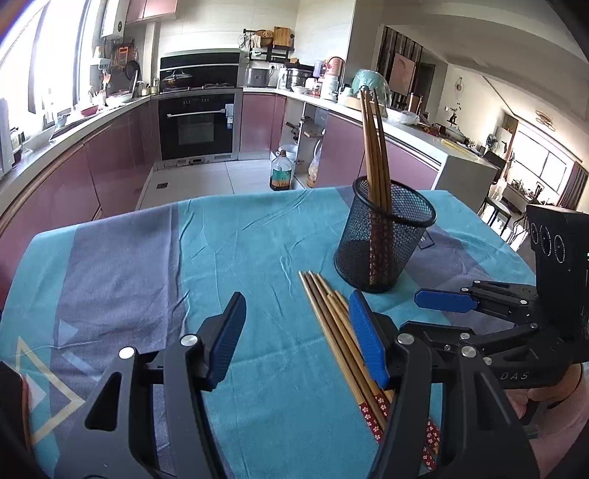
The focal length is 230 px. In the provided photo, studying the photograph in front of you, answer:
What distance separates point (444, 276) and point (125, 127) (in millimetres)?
1703

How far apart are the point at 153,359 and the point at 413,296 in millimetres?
253

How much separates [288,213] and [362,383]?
236mm

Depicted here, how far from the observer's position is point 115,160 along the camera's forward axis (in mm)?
917

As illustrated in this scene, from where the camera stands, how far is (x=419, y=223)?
0.17m

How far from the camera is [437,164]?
2.090ft

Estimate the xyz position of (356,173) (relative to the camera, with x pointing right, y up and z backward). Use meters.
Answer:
(0.312, 0.338, -1.123)

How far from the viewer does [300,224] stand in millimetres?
303

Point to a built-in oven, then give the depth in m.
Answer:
(200, 126), 1.912 m

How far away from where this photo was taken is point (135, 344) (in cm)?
14.1

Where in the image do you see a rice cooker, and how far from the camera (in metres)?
(258,77), 1.876 metres

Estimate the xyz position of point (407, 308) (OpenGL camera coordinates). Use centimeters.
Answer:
(12.1, -7.7, -21.7)

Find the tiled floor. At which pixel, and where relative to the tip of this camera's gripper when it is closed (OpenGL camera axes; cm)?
(205, 182), offset (-80.2, 52.2, -172.0)

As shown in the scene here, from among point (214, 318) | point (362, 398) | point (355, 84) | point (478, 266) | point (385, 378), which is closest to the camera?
point (385, 378)

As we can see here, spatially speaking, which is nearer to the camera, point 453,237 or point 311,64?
point 453,237

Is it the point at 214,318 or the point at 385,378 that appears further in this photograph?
the point at 214,318

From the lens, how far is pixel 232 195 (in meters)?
0.32

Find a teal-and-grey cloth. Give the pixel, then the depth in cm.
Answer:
(236,235), 26.7 cm

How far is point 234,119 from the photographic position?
6.558 feet

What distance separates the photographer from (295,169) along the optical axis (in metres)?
1.87

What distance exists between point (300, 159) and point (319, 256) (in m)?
1.68
